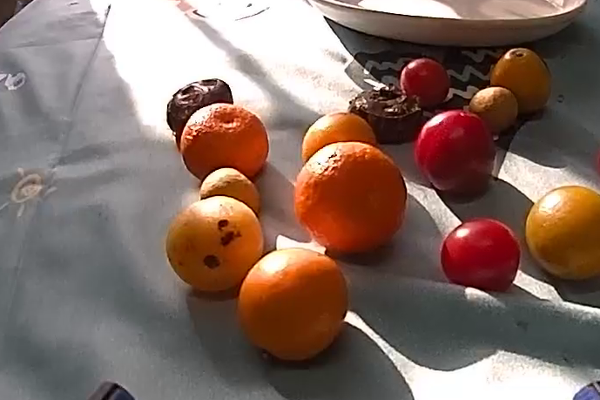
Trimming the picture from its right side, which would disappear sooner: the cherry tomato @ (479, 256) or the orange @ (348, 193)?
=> The cherry tomato.
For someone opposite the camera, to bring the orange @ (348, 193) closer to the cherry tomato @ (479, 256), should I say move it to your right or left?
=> Left.
